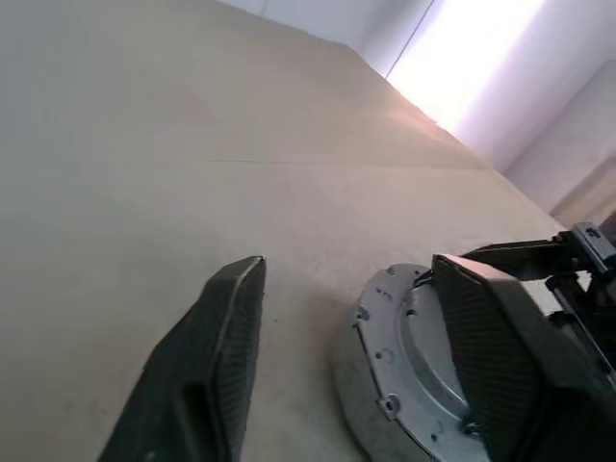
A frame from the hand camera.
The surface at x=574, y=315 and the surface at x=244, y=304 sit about 16.8 centimetres from each other.
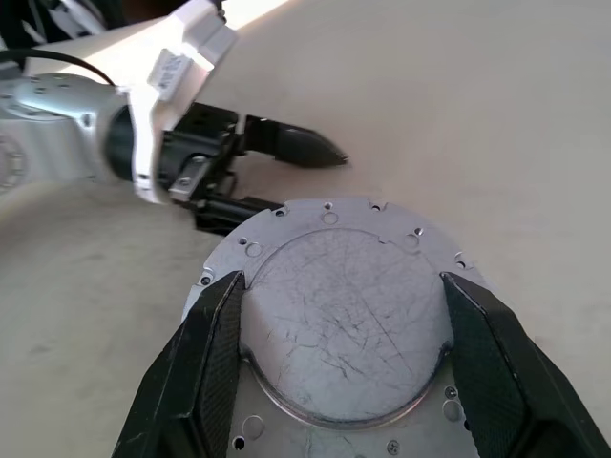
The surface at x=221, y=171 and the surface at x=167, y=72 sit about 6.1 centimetres from each other.
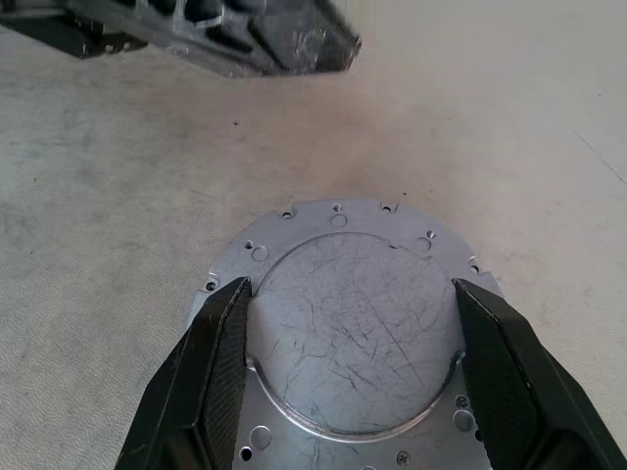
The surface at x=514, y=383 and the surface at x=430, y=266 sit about 4.1 centimetres from each other.
